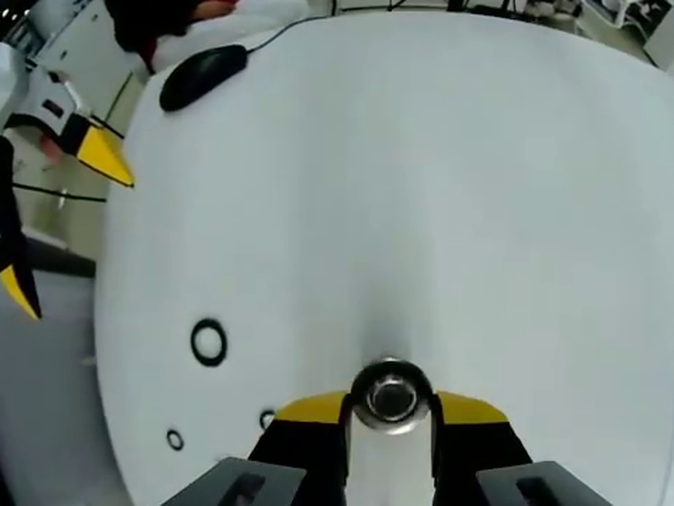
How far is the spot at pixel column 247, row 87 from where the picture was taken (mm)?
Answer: 260 mm
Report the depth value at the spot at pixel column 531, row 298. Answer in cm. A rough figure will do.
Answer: 17 cm
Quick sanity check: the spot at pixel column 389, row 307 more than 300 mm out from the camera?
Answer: nope
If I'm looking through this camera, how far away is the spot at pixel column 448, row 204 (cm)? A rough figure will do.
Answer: 20 cm
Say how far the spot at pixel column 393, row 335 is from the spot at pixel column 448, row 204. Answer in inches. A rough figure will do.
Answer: 4 in
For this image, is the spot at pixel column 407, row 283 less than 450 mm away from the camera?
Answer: yep
